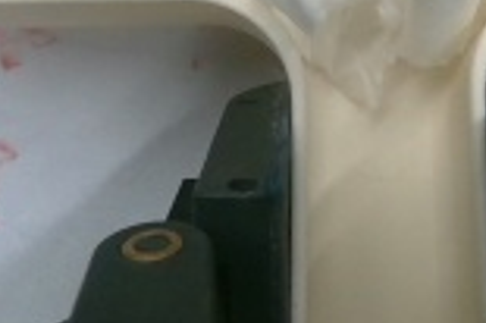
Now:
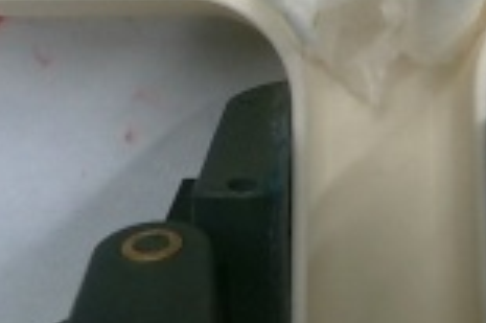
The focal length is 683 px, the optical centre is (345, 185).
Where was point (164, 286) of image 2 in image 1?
on the gripper
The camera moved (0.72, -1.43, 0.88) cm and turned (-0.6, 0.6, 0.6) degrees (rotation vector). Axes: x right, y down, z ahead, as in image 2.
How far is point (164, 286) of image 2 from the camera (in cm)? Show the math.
In image 1: it moves with the camera, so can't triangulate
Depth ≈ 6.7 cm
